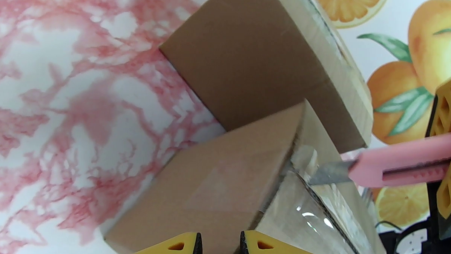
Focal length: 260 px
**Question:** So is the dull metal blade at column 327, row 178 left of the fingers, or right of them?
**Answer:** right

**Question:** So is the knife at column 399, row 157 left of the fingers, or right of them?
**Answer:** right

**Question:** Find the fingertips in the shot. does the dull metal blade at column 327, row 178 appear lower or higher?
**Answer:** higher

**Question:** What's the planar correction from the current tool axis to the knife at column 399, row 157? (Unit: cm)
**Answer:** 8.5 cm right; 2.5 cm up

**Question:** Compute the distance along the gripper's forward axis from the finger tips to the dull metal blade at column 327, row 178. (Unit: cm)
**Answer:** approx. 2.9 cm

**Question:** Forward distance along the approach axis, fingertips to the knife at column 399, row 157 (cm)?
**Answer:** approx. 0.6 cm

